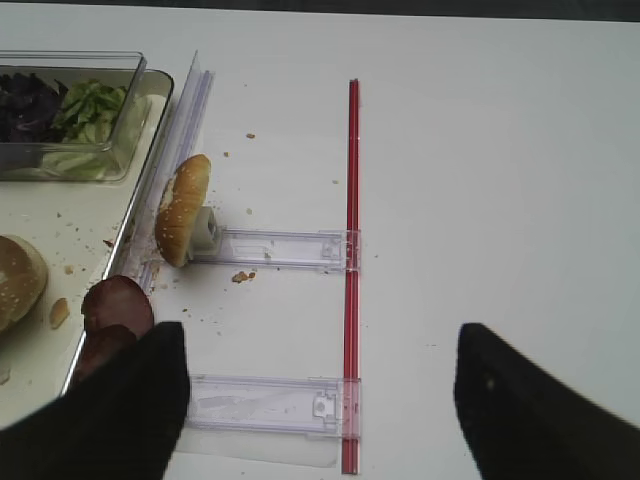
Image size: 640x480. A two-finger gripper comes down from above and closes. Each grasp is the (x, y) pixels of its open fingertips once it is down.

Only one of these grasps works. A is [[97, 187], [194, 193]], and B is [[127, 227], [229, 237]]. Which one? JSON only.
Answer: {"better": "B", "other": "finger_hits_object"}

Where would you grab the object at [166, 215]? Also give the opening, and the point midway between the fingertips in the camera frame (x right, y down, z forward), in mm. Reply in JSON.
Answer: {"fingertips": [[149, 207], [224, 216]], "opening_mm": 57, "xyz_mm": [-101, -10, 362]}

